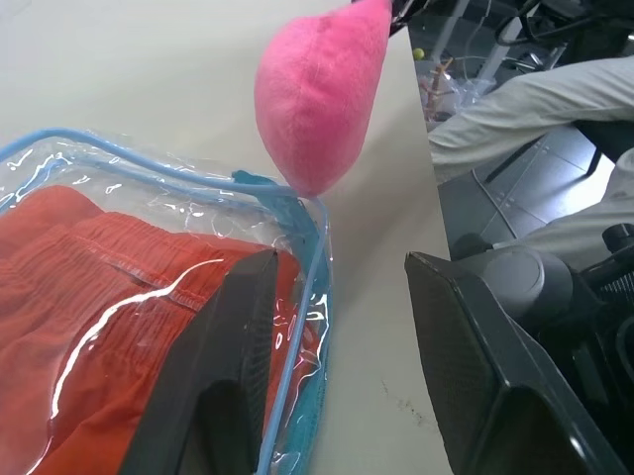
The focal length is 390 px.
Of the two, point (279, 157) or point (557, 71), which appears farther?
point (557, 71)

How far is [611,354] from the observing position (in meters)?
0.269

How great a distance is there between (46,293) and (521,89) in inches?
40.41

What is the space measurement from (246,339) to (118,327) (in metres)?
0.133

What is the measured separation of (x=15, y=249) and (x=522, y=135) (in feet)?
3.424

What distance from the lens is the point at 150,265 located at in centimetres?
19.1

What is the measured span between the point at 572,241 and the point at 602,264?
43.9 centimetres

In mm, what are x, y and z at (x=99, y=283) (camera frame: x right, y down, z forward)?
(-102, 21, 182)

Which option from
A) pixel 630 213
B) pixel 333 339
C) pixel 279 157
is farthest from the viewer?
pixel 630 213

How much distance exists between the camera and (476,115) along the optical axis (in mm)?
968

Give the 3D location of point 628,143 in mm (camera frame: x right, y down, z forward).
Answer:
(731, -224, 904)

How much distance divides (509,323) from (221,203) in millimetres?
214

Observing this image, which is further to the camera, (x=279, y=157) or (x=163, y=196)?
(x=163, y=196)

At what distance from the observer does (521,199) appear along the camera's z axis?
117.7cm

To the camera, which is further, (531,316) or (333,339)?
(531,316)

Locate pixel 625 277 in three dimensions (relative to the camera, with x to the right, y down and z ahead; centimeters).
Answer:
(35.0, 4.4, 43.6)

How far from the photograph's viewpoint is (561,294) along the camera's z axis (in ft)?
1.088

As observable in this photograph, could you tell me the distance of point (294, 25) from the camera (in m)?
0.147

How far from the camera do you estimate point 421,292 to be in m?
0.094

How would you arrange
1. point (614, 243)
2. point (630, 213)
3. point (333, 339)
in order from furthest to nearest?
point (630, 213) > point (614, 243) > point (333, 339)

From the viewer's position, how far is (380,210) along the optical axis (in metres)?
0.284

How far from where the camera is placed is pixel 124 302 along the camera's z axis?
0.178 meters

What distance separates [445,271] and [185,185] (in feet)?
0.709
